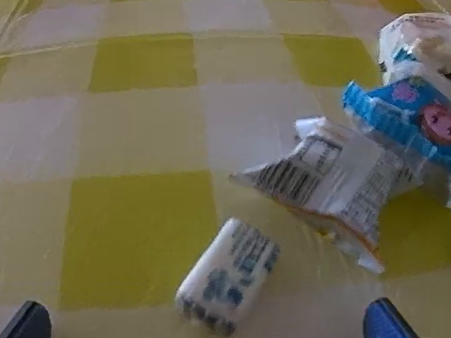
**If a loop walks image rows from top to bottom, which of the barcode-printed snack packet at pixel <333, 187> or the small white-and-blue candy at pixel <228, 277> does it hit last?**
the small white-and-blue candy

**The barcode-printed snack packet at pixel <333, 187> sits toward which compass direction, west or east, if this photo was taken with the camera level and looking south?**
west

**Is a rightward move in the image the correct choice for getting from the small white-and-blue candy at pixel <228, 277> to the blue cartoon packet at pixel <426, 125>?**
yes

**Suppose a straight sweep across the picture passes the barcode-printed snack packet at pixel <333, 187> and then the small white-and-blue candy at pixel <228, 277>. Does it end on the right or left side?**
left

